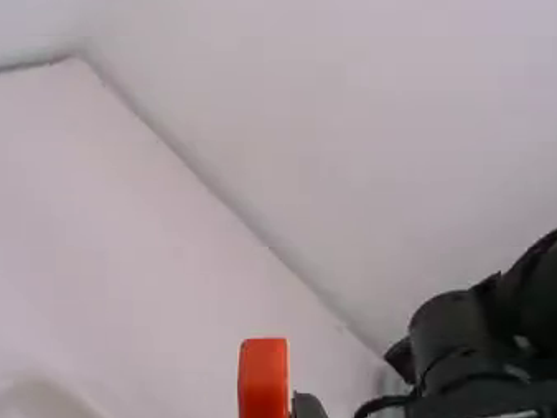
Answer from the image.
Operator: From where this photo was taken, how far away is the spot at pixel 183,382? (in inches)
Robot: 25.9
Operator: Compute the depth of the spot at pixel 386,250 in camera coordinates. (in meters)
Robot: 1.011
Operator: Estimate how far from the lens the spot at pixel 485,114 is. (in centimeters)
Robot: 92.0
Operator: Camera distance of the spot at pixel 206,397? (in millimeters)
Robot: 670
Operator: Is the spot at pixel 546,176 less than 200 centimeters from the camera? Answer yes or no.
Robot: yes
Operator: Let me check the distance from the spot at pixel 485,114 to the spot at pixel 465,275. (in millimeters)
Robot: 251
